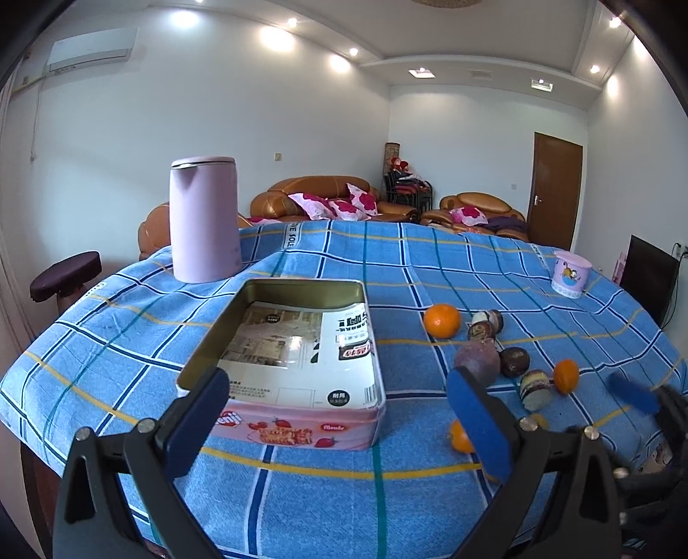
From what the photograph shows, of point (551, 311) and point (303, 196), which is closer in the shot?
point (551, 311)

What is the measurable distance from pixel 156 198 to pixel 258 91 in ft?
4.915

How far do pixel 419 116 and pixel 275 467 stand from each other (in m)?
4.955

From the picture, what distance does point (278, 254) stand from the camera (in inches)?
18.99

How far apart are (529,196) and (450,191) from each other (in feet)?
4.438

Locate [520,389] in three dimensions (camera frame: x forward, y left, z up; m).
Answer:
(0.196, -0.179, -0.092)

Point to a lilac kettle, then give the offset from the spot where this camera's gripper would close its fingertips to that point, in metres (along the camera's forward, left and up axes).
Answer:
(204, 219), offset (0.246, 0.213, 0.155)

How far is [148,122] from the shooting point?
1.349 m

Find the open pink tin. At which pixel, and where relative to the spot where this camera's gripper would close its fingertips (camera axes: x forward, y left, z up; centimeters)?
(279, 366), offset (11.5, 5.5, -3.5)

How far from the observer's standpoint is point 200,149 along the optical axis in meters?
1.846

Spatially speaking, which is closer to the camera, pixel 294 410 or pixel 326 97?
pixel 294 410

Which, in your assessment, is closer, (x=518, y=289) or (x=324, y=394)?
(x=324, y=394)

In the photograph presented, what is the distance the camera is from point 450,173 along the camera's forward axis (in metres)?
3.718

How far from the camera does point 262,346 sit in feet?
0.892

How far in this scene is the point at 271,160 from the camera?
8.195ft

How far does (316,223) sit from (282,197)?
6.812ft

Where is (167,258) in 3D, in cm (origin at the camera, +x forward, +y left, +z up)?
(45.6, 34.5, 7.3)

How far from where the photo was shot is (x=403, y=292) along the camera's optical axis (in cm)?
39.9

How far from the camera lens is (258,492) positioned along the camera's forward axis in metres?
0.129
